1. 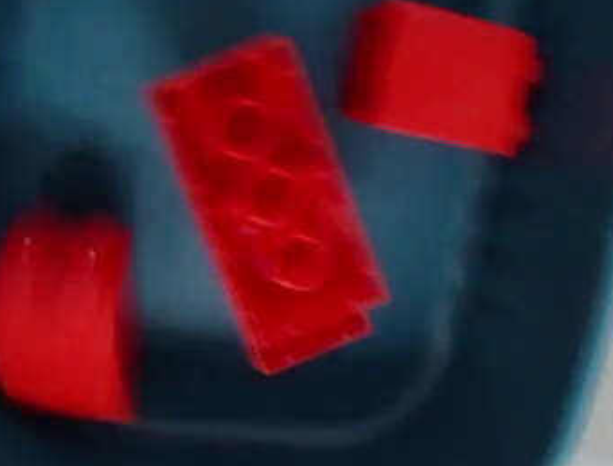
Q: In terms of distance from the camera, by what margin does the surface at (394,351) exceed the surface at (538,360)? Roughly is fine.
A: 4 cm
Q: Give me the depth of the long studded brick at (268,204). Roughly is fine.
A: 17 cm
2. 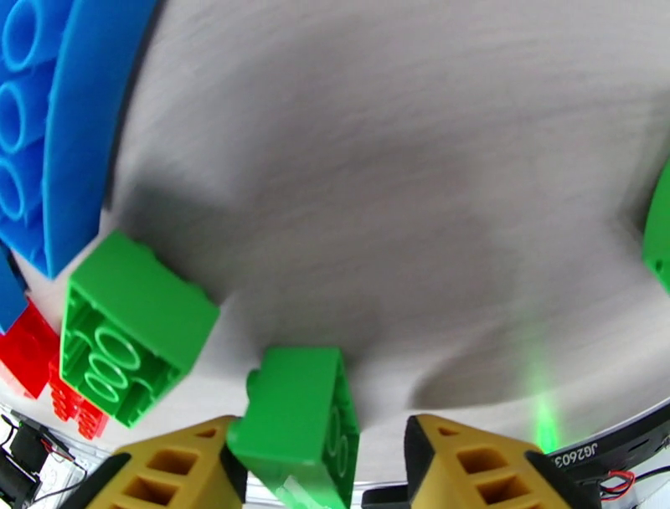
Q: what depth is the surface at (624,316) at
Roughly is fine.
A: 7 cm
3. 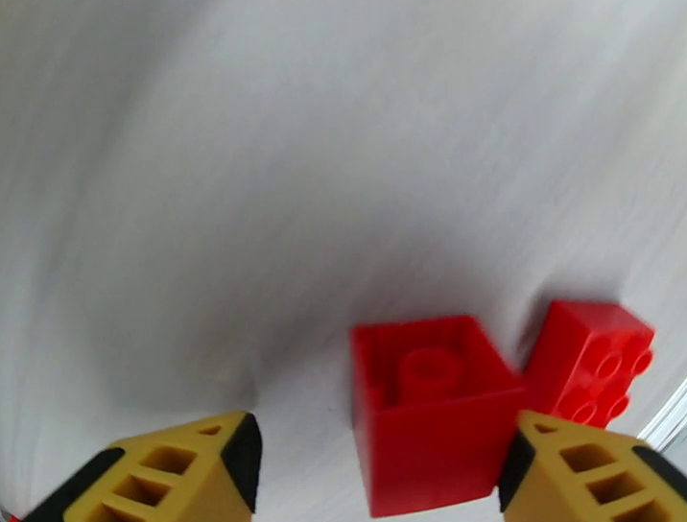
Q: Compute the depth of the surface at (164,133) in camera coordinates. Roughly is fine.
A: 7 cm
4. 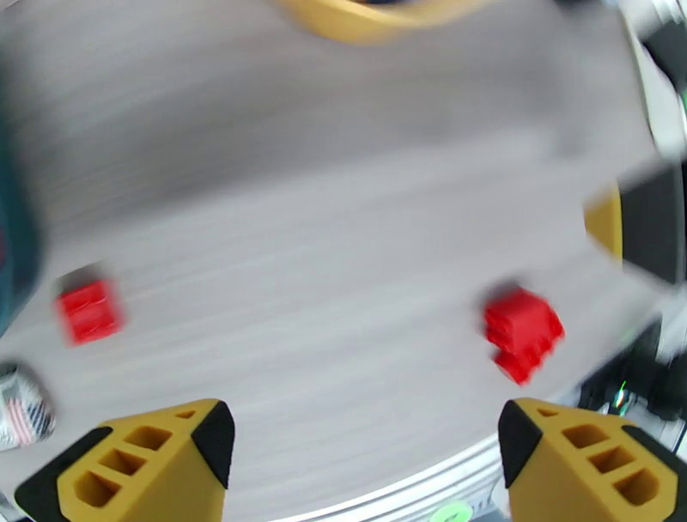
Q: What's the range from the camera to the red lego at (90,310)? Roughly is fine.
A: 16 cm
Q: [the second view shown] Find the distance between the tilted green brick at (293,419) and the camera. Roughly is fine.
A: 7 cm
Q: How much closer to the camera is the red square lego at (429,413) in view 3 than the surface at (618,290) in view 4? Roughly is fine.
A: 25 cm
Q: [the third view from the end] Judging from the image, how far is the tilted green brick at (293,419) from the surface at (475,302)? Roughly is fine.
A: 5 cm
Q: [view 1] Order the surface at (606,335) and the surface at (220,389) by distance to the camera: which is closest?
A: The surface at (606,335)
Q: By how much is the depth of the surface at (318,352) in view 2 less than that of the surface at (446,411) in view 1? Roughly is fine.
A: 14 cm
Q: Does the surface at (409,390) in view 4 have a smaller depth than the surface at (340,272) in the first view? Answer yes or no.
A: No
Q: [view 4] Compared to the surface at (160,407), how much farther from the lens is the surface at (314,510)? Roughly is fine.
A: 5 cm
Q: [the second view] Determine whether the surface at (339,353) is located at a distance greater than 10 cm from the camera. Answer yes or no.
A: No
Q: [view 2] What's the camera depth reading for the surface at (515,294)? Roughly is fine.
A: 7 cm
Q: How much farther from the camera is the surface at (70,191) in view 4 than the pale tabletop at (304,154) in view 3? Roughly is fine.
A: 9 cm
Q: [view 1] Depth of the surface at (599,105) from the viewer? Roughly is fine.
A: 18 cm
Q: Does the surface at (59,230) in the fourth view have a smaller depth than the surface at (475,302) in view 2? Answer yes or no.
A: No
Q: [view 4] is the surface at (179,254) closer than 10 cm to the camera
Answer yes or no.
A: No
